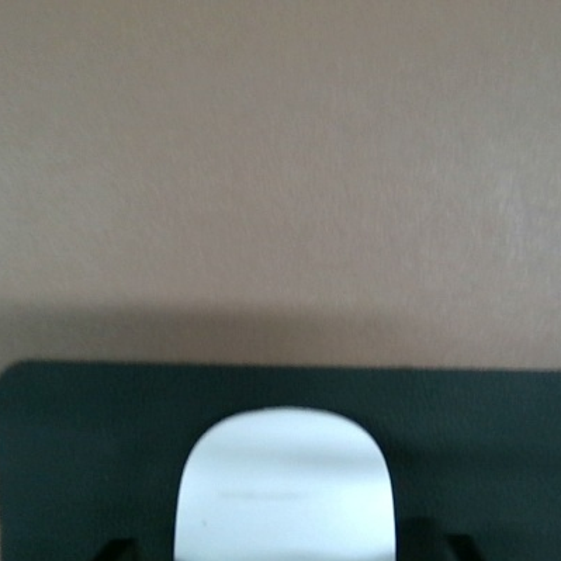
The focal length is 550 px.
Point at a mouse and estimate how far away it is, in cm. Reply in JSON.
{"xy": [284, 540], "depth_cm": 14.5}
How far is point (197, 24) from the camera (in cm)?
14.5
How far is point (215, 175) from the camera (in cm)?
14.9
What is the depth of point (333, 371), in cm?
15.4
